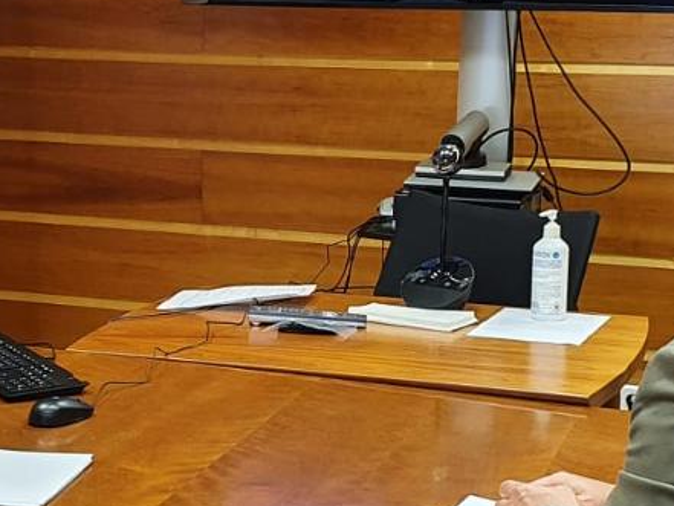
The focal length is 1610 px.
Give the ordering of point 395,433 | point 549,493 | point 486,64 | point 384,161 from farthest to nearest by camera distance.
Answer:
1. point 384,161
2. point 486,64
3. point 395,433
4. point 549,493

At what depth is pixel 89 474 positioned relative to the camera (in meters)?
2.18

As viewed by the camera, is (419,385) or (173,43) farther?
(173,43)

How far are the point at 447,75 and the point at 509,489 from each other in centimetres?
282

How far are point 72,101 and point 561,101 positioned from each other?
1.54 meters

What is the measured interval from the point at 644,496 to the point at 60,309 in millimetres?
3775

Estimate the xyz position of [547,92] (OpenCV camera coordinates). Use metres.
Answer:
(0.59, -0.45, 4.67)

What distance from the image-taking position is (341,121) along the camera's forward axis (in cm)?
485

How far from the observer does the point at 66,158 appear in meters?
5.16

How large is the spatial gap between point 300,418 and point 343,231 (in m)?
2.46

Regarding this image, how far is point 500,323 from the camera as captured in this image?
3.16m

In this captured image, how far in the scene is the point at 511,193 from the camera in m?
3.71

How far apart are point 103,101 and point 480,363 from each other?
253 cm

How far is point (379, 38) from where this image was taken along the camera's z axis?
15.7ft

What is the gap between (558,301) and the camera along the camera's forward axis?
10.6 feet

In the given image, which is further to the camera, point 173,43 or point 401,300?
point 173,43

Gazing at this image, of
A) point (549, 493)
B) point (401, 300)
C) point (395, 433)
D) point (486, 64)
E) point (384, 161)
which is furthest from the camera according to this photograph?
point (384, 161)

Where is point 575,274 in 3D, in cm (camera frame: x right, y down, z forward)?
(49, 4, 348)

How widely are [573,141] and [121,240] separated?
146 centimetres

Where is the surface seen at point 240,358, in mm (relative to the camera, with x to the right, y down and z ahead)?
(-170, 186, 2857)

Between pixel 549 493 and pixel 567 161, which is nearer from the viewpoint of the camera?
pixel 549 493

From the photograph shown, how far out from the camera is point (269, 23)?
4.90 m

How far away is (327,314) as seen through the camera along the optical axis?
3.14 meters
